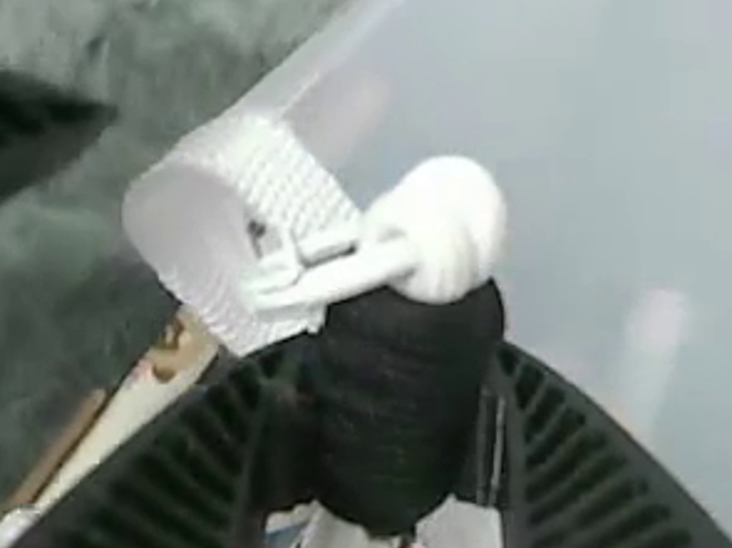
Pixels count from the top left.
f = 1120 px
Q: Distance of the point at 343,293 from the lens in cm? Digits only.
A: 12.0
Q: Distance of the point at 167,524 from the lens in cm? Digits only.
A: 10.1
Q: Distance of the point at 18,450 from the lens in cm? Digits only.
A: 22.2
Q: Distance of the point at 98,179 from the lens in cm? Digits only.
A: 23.9
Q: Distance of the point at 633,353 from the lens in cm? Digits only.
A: 24.1
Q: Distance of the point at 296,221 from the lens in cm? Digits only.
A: 13.3
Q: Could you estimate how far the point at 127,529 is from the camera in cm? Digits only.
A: 9.9
